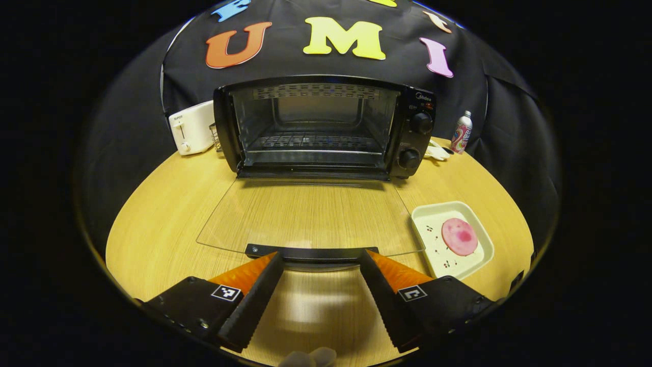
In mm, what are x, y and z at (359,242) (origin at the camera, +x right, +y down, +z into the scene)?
(41, 73, 178)

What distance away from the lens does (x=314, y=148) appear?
0.281 metres

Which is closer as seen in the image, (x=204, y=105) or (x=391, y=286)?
(x=391, y=286)

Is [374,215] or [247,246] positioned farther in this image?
[374,215]

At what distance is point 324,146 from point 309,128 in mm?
109

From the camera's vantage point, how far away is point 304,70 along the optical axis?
1.416ft

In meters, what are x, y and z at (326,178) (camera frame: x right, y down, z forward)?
(0.002, -0.016, 0.254)

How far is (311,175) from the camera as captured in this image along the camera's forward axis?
0.815 feet

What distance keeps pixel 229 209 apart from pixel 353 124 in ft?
1.106

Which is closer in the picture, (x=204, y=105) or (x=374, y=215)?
(x=374, y=215)

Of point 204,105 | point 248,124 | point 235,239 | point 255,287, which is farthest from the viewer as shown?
point 204,105

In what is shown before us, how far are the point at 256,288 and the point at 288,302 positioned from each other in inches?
2.73

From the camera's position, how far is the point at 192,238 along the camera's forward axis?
0.163 m

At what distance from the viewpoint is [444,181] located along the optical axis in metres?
0.277

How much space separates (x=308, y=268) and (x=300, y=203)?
4.22 inches

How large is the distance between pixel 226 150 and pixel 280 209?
0.465 feet

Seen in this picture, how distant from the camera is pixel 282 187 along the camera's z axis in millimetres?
254

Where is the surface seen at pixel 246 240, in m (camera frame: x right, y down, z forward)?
(-0.096, 0.074, 0.173)

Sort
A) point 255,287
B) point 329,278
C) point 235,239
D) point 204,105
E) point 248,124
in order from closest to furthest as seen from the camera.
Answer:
1. point 255,287
2. point 329,278
3. point 235,239
4. point 248,124
5. point 204,105

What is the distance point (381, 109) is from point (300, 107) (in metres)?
0.210

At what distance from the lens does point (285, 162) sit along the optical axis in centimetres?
25.1

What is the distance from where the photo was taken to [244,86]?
0.508 feet

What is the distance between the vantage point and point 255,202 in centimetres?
22.6
